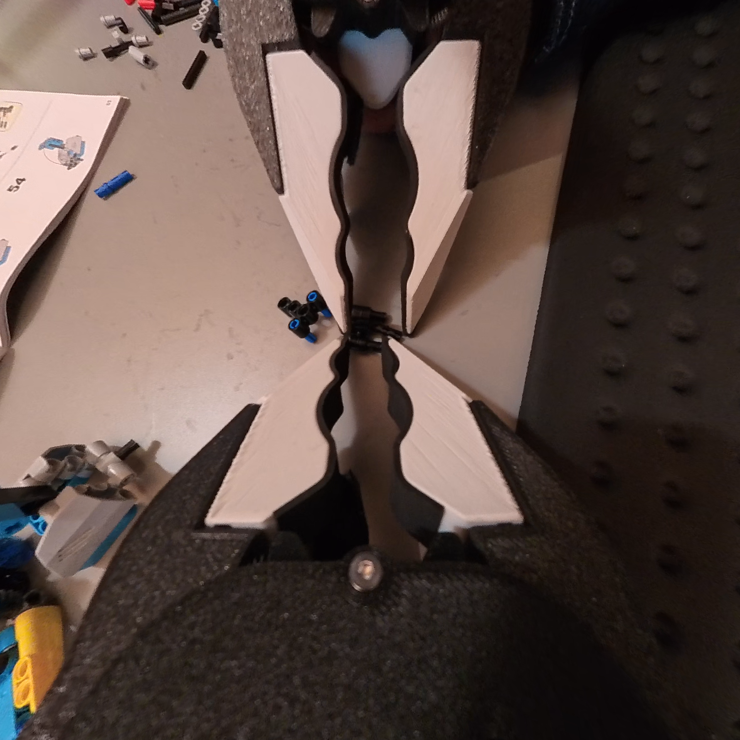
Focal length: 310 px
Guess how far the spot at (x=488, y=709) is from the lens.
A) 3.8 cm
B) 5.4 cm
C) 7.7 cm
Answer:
A
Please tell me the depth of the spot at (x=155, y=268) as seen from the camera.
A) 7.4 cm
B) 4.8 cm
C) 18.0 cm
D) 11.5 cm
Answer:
C
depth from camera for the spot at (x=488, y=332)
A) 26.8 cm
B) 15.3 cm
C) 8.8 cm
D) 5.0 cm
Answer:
B
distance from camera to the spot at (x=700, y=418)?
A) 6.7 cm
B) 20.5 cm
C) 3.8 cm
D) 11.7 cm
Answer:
D
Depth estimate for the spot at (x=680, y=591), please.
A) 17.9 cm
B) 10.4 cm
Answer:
B
